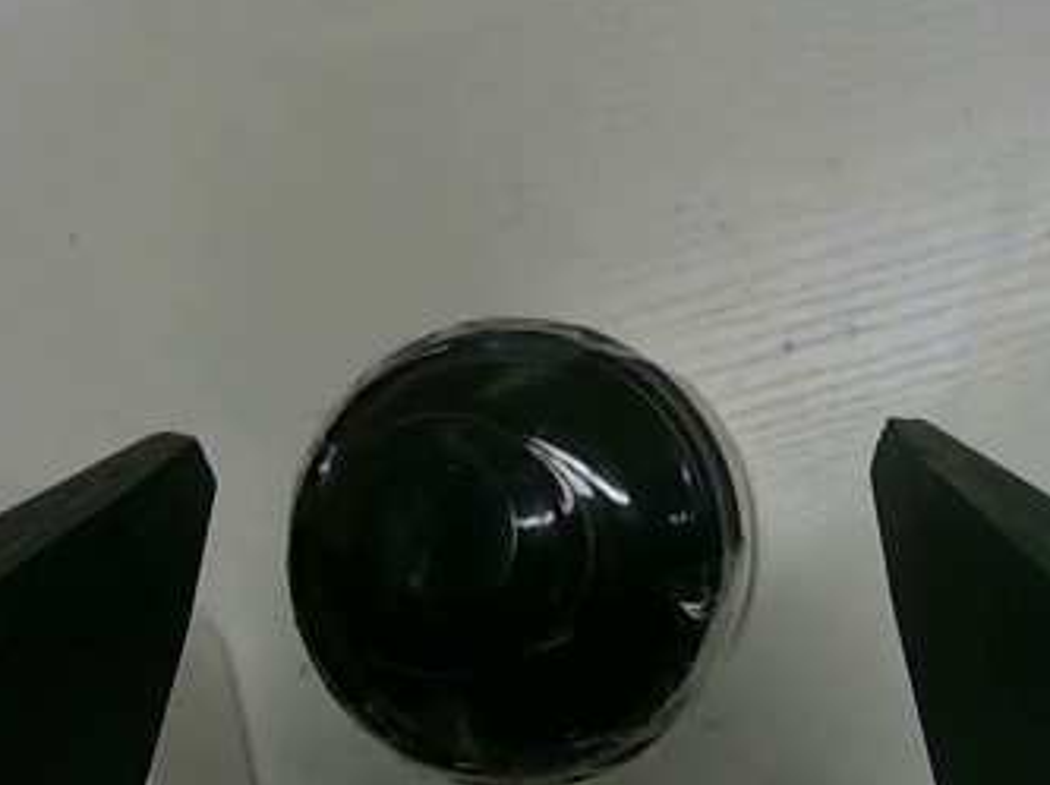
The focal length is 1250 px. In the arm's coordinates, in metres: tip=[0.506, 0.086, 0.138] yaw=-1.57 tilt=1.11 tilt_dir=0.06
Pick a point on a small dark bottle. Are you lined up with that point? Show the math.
Small dark bottle: at (521, 505)
Going straight down, the gripper lands at: (538, 455)
Gap right in the picture: about 0.004 m
Gap up in the picture: about -0.008 m
Picture right, in the arm's axes = (cos(yaw), sin(yaw)) = (cos(-1.57), sin(-1.57)) = (0.001, -1.000)
Picture up, in the arm's axes = (-sin(yaw), cos(yaw)) = (1.000, 0.001)
Move = gap right * picture right + gap up * picture up = 0.004 * (0.001, -1.000) + (-0.008) * (1.000, 0.001) = (-0.008, -0.004) m
Target = tip + move = (0.506, 0.086) + (-0.008, -0.004) = (0.498, 0.082) m
Length of the move = sqrt((-0.008)^2 + (-0.004)^2) = 0.009 m
Lined up (within 0.02 m)? 0.009 < 0.02, so yes
